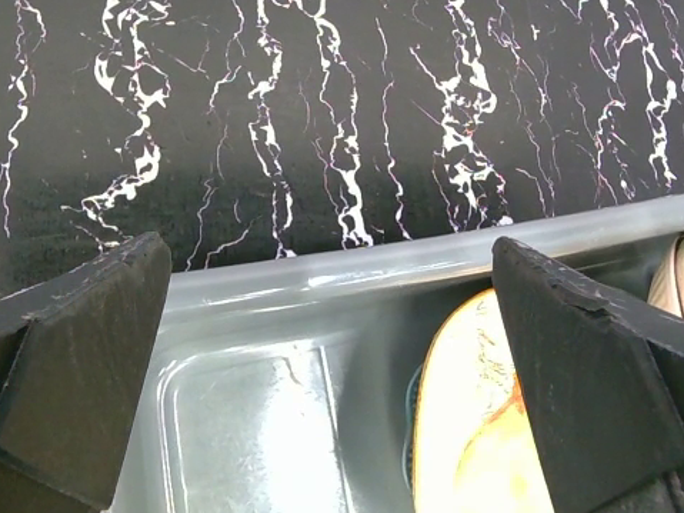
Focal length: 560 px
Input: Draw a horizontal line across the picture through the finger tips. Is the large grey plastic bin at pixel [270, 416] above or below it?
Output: below
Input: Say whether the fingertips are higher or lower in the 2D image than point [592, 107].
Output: lower
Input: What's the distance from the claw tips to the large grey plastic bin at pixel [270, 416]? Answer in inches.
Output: 10.4 in
